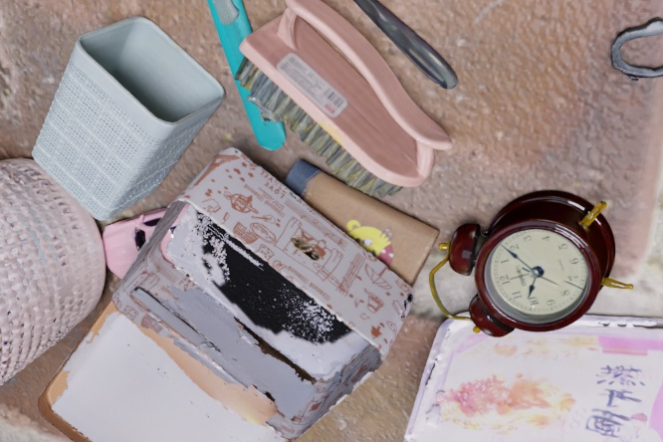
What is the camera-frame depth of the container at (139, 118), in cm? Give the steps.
Edges: (179, 46), (55, 181)
Actual size across the view ≈ 13.5 cm
Size in pixels = √((179 - 55)² + (181 - 46)²) = 183 px
Focal length ≈ 910 px
Distance from the camera = focal length · actual size / size in pixels = 910 · 13.5 / 183 = 67.1 cm
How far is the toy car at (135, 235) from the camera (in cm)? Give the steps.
Edges: (164, 208), (117, 278)
Actual size across the view ≈ 6.8 cm
Size in pixels = √((164 - 117)² + (278 - 208)²) = 84 px
Distance from the camera = focal length · actual size / size in pixels = 910 · 6.8 / 84 = 73.7 cm
